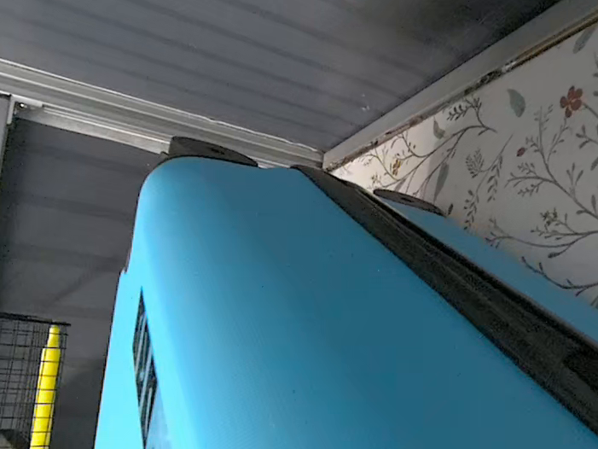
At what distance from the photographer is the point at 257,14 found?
1.711 feet

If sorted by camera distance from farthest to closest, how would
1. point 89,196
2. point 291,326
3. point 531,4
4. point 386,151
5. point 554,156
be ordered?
point 89,196
point 386,151
point 531,4
point 554,156
point 291,326

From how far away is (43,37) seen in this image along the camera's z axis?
2.168 feet

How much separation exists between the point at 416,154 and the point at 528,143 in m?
0.165

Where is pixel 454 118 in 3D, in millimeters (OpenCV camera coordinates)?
(131, -82, 471)

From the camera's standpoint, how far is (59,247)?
76.8 centimetres

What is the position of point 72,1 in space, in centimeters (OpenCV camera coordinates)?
(-18.3, -17.4, 57.2)

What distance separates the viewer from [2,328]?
727 millimetres

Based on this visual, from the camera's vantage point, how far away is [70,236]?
2.538 feet

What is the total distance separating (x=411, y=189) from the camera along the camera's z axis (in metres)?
0.526

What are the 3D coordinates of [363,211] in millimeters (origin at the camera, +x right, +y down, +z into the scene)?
(27, -4, 227)

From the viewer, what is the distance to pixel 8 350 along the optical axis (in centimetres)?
72.5

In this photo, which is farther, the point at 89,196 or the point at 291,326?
the point at 89,196

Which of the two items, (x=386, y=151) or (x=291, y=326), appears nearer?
(x=291, y=326)

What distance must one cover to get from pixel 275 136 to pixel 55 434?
44.3 centimetres

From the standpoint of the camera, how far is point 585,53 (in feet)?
1.090

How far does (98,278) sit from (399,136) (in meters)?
0.422

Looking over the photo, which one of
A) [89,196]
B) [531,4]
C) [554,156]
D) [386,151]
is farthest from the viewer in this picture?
[89,196]

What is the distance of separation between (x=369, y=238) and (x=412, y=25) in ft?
1.076

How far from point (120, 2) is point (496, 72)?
0.322m

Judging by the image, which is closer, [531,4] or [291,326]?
[291,326]

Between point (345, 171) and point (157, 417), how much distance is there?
559 mm

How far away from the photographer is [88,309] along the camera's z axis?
768mm
